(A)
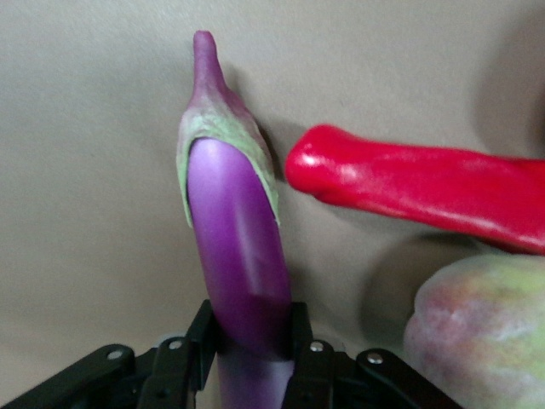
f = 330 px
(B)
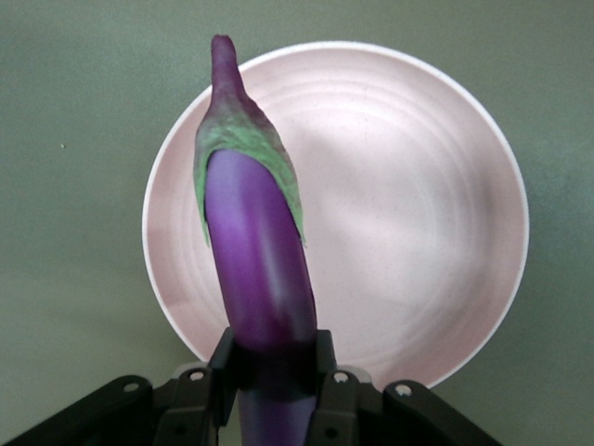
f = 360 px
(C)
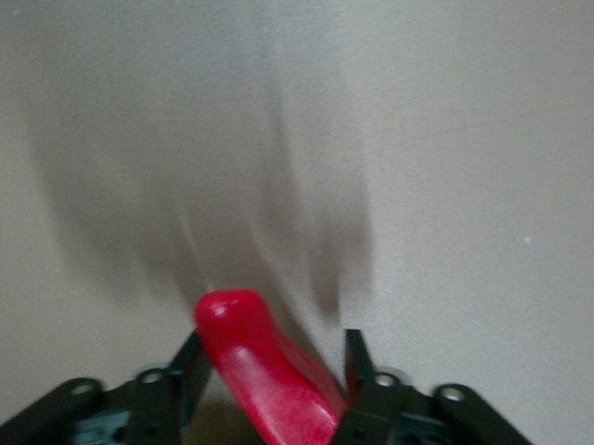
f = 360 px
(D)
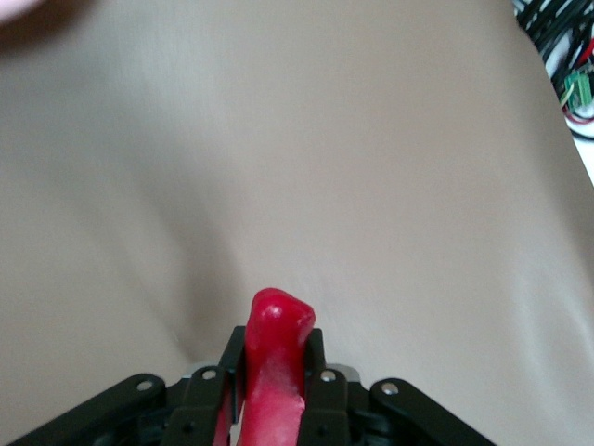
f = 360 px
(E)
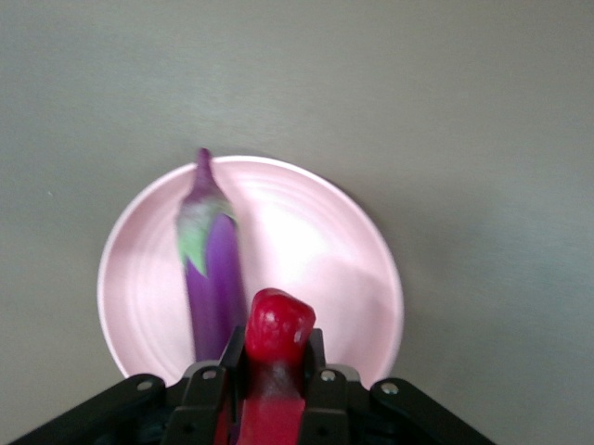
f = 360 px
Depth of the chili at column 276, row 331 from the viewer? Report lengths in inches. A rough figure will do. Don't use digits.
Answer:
Five inches
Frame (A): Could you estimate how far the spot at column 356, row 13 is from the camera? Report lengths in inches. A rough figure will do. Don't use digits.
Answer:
Five inches
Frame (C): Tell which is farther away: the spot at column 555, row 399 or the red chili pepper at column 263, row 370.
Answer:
The spot at column 555, row 399
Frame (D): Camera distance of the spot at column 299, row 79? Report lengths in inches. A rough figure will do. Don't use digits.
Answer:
Eleven inches
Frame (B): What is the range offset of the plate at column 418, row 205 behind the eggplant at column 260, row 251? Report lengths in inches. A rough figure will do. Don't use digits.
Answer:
Three inches
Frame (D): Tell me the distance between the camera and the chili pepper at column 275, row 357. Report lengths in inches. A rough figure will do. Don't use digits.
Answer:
Five inches
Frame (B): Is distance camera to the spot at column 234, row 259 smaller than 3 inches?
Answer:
No
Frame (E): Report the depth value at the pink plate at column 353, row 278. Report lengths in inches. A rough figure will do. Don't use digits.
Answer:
Nine inches
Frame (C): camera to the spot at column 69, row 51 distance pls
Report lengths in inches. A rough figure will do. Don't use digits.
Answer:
Six inches
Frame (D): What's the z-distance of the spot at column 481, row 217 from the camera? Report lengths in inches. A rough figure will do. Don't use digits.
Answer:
Twelve inches
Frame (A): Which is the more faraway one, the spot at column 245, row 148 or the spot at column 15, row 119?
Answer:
The spot at column 15, row 119
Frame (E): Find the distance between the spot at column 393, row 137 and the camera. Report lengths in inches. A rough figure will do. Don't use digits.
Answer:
Nine inches
